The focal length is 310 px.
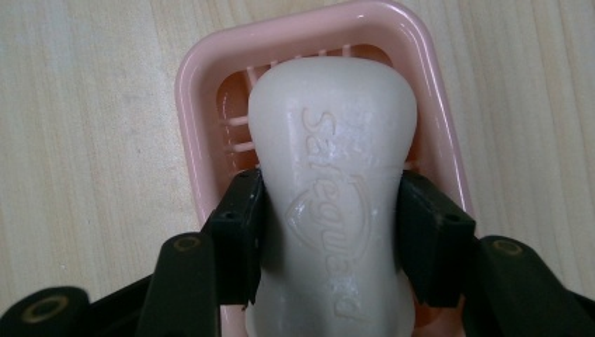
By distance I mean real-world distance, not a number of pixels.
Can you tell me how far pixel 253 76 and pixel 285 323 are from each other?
0.256 ft

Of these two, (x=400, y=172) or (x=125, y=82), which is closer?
(x=400, y=172)

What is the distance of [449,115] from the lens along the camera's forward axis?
0.317ft

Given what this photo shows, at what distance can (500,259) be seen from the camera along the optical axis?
0.062 m

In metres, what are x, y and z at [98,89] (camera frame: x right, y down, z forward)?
(-0.085, -0.034, 0.130)

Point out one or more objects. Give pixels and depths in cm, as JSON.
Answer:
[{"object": "soap", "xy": [336, 190], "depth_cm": 7.1}, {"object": "pink dish", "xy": [204, 91], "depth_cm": 9.7}]

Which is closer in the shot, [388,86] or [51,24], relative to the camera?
[388,86]

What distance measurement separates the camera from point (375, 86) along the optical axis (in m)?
0.074

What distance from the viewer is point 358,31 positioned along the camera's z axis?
0.327 feet

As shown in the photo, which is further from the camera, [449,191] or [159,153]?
[159,153]

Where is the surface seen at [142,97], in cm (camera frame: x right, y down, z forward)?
(-6.6, -3.0, 12.9)

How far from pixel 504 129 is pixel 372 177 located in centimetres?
8.8

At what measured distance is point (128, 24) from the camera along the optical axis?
0.130 metres

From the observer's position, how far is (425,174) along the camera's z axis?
0.097 m

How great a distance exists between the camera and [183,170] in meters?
0.128

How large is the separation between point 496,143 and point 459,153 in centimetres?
4.3

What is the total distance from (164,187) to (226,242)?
73 millimetres

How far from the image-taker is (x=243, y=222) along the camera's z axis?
0.221 ft
